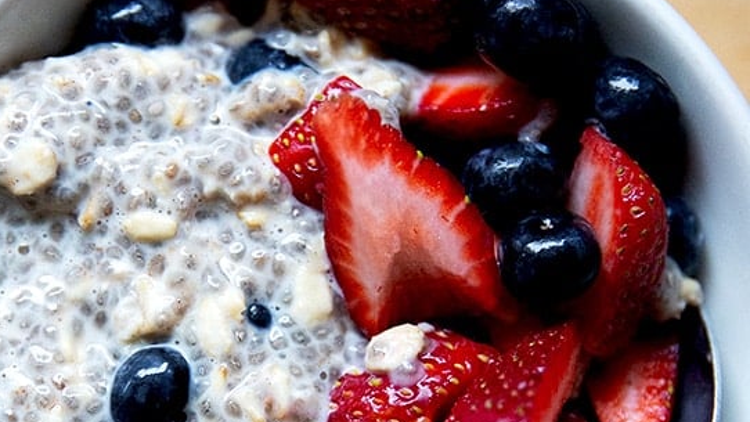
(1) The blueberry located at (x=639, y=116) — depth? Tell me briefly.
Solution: Depth: 26 centimetres.
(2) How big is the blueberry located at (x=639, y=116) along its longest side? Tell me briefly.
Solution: Best guess, 2 centimetres.
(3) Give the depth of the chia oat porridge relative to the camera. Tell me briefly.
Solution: About 26 centimetres from the camera.
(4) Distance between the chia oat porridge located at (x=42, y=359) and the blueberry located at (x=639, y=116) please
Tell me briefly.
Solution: approx 8 centimetres
